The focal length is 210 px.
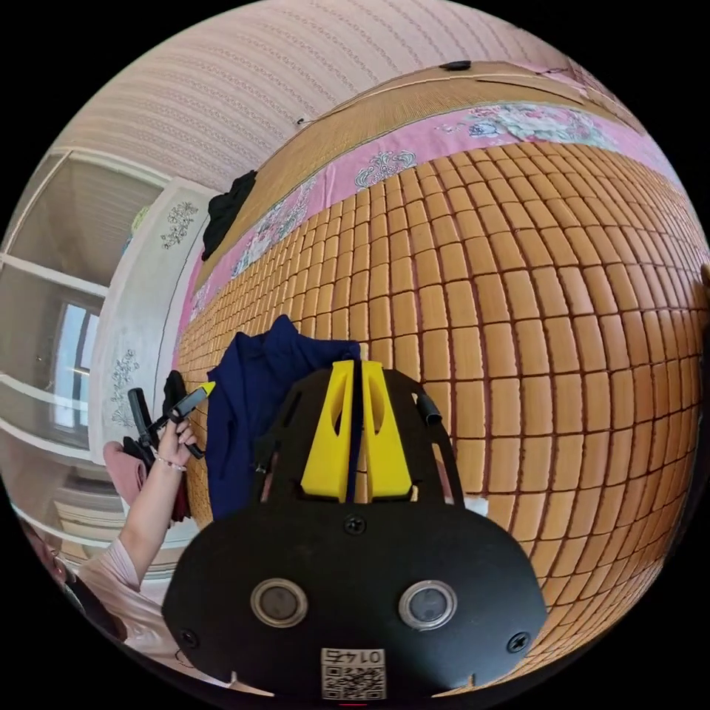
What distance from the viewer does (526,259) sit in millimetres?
111

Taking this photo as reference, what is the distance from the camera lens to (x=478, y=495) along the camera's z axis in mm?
108

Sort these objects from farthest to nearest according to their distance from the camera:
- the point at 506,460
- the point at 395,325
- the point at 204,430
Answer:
the point at 204,430, the point at 395,325, the point at 506,460

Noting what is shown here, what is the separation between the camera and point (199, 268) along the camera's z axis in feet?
2.984

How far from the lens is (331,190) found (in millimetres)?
276

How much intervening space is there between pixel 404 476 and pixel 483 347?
0.351 feet

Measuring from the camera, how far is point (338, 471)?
0.063 meters

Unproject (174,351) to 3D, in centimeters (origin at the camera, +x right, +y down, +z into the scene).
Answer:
(-97.4, -6.8, 85.4)

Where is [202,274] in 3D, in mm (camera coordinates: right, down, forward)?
(-801, -467, 836)

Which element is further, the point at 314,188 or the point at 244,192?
the point at 244,192

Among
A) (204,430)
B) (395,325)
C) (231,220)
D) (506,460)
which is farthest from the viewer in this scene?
(231,220)

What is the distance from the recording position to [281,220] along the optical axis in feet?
1.215

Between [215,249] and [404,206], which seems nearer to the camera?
[404,206]

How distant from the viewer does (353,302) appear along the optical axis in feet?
0.651

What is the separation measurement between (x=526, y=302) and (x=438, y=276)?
7.1 centimetres

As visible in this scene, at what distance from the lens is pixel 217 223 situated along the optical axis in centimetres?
77.5

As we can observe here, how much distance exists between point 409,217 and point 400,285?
8.4cm

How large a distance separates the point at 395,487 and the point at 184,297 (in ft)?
4.427

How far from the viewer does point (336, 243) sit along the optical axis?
234mm

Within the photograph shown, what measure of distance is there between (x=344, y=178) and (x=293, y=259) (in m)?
0.172

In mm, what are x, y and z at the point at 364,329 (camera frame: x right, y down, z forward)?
(7, -31, 185)

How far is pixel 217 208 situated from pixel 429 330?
4.378ft

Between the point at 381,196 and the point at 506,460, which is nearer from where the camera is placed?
the point at 506,460
